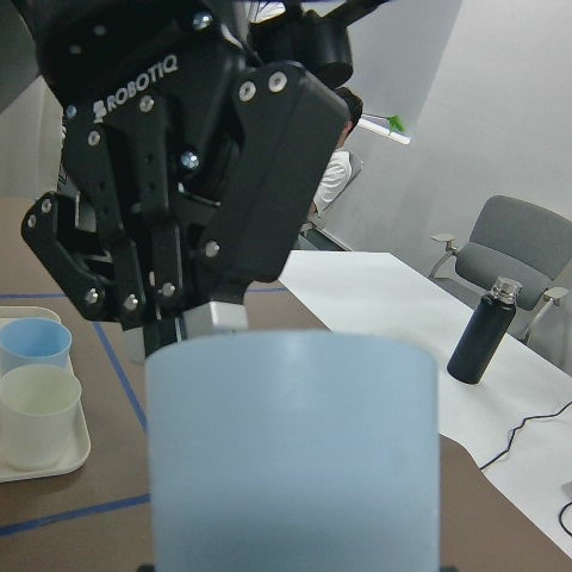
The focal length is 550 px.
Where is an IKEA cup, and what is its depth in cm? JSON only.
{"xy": [294, 441], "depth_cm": 11.8}
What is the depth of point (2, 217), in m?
1.036
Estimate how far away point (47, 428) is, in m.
0.517
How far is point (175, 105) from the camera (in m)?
0.176
